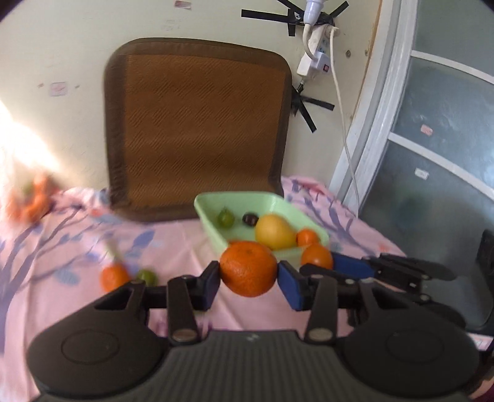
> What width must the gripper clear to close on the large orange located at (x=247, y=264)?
1.4 in.
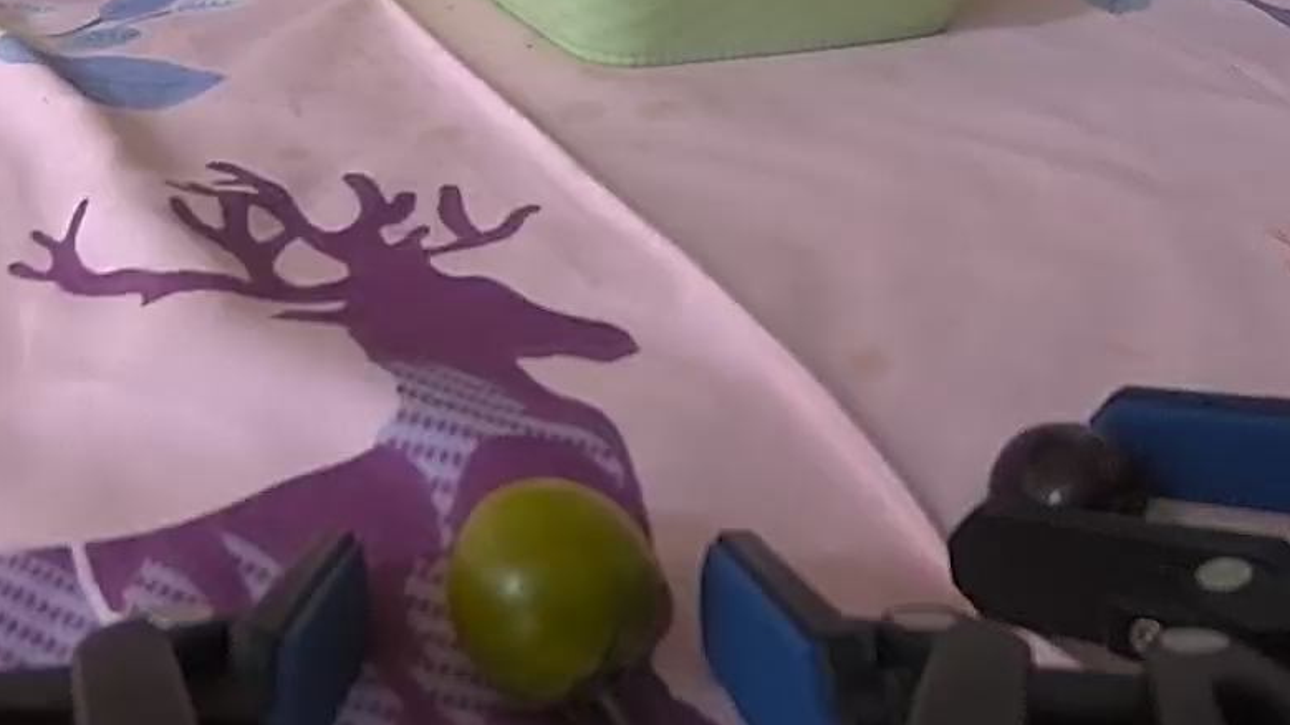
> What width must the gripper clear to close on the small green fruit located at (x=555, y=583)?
1.0 in.
